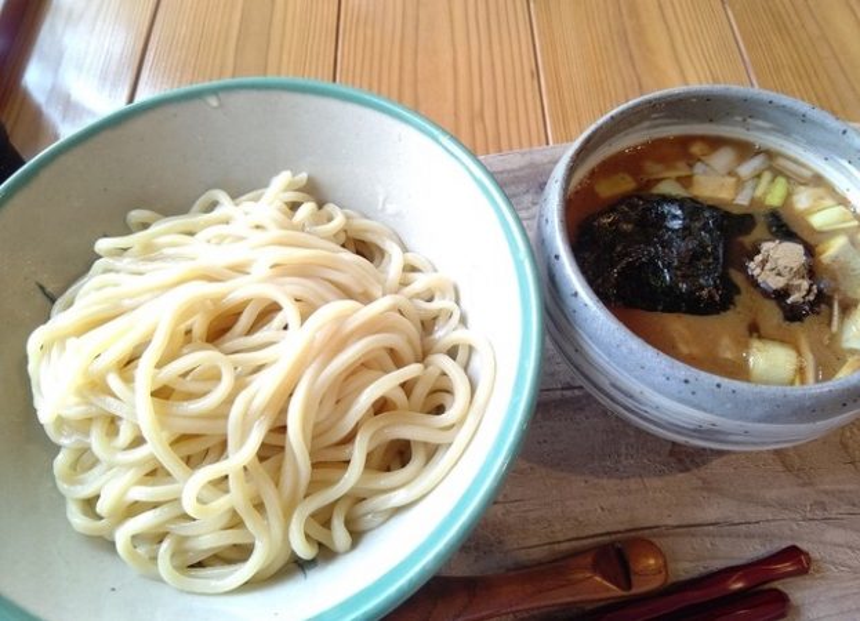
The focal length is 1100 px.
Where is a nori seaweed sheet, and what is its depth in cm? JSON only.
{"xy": [660, 254], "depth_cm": 39.8}
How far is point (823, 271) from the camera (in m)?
0.40
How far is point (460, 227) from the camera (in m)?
0.41
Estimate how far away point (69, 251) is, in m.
0.42
